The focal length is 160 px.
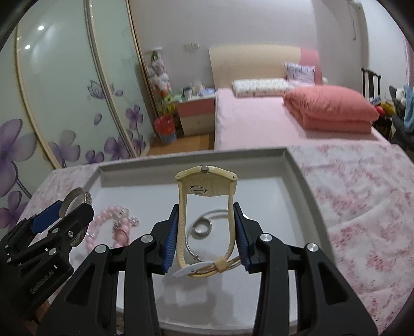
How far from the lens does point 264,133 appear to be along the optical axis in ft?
2.95

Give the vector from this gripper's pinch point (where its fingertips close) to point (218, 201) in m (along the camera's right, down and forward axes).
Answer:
(0.013, 0.004, 0.061)

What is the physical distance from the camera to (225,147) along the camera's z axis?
84.2 centimetres

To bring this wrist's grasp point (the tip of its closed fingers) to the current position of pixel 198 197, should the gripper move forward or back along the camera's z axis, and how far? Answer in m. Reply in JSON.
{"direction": "forward", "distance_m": 0.069}

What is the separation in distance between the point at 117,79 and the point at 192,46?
0.99 m

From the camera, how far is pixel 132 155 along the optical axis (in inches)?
60.99

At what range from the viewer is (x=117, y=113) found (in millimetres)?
1272

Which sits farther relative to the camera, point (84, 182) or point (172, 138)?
point (172, 138)

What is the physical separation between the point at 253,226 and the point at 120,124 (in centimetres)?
157.8

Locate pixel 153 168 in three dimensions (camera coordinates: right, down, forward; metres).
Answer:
(-0.083, 0.001, 0.241)

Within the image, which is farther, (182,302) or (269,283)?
(182,302)

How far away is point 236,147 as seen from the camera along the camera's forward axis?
0.83 metres

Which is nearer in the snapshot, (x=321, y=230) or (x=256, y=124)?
(x=321, y=230)

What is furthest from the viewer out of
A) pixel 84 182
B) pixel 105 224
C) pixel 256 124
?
pixel 256 124

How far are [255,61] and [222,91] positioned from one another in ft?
1.86

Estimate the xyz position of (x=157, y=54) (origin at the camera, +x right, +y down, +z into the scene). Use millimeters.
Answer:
(-586, -1350, 1485)

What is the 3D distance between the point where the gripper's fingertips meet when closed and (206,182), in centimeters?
3.0

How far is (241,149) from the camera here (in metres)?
0.22

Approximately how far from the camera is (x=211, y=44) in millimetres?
1507

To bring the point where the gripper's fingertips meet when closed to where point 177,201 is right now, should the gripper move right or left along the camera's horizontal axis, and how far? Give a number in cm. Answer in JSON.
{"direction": "left", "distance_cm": 4.0}

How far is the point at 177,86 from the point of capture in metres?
1.86

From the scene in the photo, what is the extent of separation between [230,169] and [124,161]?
179 mm

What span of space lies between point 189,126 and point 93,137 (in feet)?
3.66

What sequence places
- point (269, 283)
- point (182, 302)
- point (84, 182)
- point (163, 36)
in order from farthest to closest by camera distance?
1. point (163, 36)
2. point (84, 182)
3. point (182, 302)
4. point (269, 283)

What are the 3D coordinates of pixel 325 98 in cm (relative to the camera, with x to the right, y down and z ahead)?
(74.7, -44.1, 73.2)

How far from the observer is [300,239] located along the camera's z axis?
0.426 feet

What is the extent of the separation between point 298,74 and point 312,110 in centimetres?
113.8
